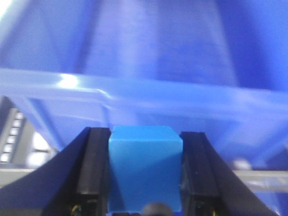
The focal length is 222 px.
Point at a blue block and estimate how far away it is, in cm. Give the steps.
Location: (145, 169)
Edge pixels: (145, 126), (145, 204)
Size in the image = 204 - 126 = 78 px
True size ≈ 3.8 cm
Depth = focal length · true size / size in the image = 222 · 3.8 / 78 = 10.8 cm
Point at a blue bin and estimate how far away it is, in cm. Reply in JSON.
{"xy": [144, 96], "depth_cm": 17.8}
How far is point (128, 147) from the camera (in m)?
0.10
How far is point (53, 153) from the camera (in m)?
0.33
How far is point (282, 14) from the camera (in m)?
0.31
